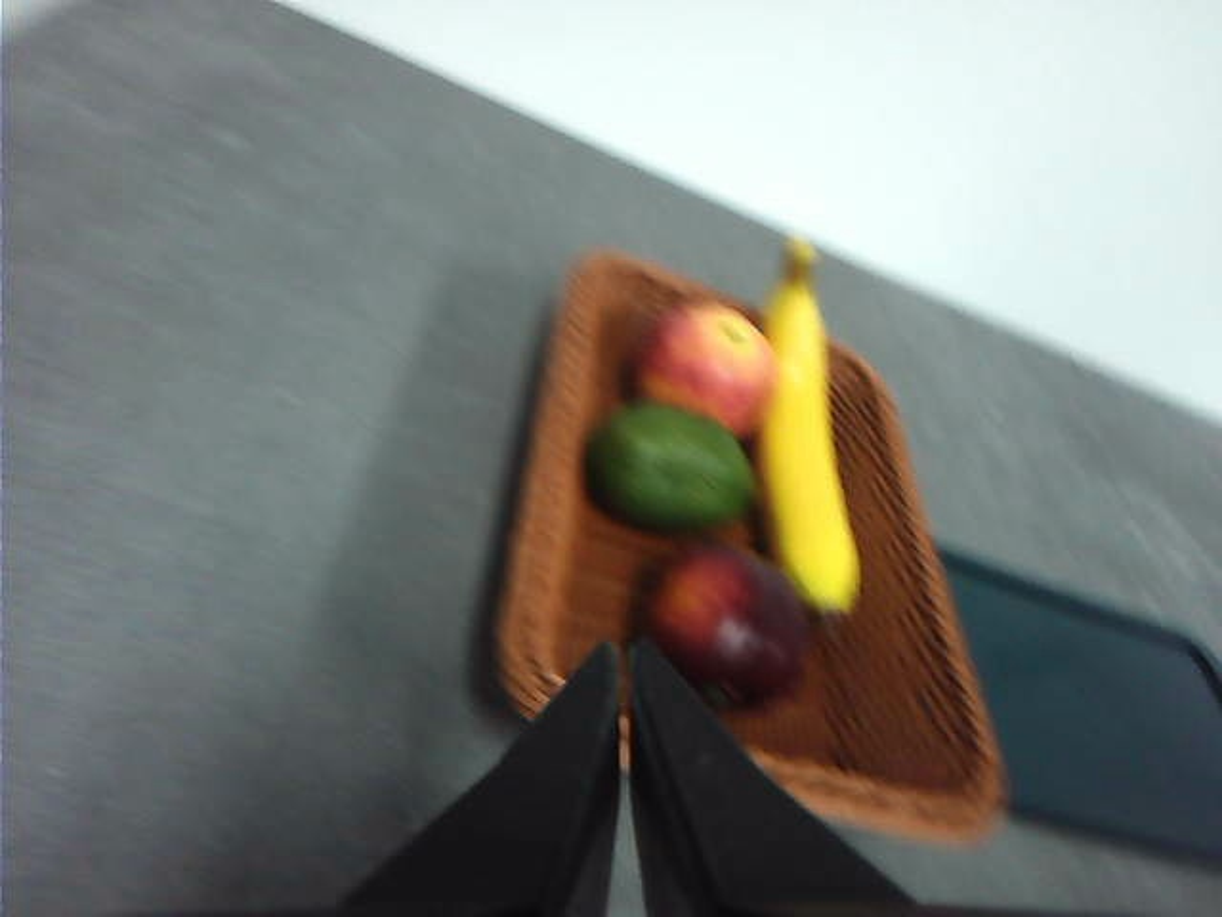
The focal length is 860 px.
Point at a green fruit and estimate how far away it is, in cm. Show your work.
Location: (669, 469)
Edge pixels: (588, 443), (751, 498)
Size in pixels = √((751 − 588)² + (498 − 443)²) = 172 px
Real size ≈ 7.8 cm
Distance = focal length × real size / size in pixels = 860 × 7.8 / 172 = 39.0 cm
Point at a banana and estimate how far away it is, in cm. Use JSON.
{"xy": [795, 449], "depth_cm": 43.1}
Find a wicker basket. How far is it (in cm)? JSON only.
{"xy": [884, 744], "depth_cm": 35.3}
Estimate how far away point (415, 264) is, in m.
0.484
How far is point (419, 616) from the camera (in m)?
0.333
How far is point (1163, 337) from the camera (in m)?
0.836
